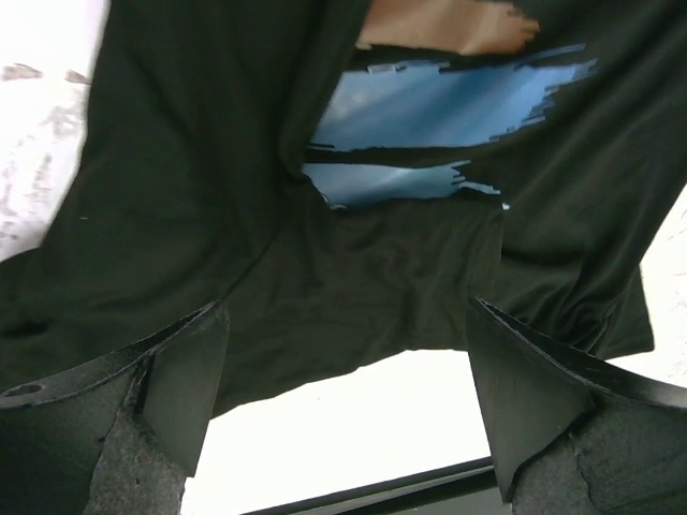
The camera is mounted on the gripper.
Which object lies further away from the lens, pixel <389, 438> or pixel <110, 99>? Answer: pixel <389, 438>
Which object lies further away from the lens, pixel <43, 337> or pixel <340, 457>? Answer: pixel <340, 457>
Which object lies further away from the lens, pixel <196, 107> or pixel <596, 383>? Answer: pixel <196, 107>
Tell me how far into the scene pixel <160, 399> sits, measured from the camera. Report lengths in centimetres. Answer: 9.6
